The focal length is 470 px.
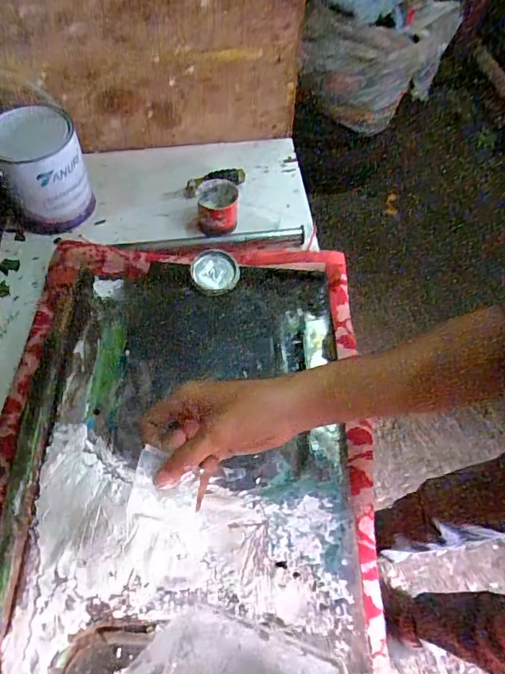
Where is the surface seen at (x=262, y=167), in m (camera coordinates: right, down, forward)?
(0.013, -0.323, 0.940)

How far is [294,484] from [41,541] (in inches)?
11.25

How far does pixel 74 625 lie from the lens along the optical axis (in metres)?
0.421

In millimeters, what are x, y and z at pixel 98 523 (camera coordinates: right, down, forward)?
(-166, 201, 472)

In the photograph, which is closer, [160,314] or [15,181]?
[160,314]

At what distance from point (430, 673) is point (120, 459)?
3.185 feet

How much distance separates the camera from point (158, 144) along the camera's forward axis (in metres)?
0.964

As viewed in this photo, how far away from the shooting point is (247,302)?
2.182 feet

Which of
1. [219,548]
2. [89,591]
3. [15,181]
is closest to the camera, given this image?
[89,591]

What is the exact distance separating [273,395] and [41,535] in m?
0.306

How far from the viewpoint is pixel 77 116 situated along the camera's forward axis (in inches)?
34.99

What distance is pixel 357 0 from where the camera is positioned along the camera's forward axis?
1.571 metres

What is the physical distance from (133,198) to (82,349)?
1.279 ft

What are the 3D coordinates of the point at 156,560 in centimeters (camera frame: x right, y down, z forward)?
(-10.1, 23.6, 46.6)

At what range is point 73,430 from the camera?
1.743 ft

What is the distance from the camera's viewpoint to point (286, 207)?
2.869 feet

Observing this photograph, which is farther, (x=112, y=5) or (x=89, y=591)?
(x=112, y=5)

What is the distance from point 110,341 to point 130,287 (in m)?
0.088

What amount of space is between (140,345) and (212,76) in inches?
20.83

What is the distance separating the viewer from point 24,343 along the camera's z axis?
0.706 metres

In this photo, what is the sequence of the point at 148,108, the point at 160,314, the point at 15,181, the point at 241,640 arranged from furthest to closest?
the point at 148,108, the point at 15,181, the point at 160,314, the point at 241,640

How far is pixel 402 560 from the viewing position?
3.861 ft

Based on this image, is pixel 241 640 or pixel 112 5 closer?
pixel 241 640
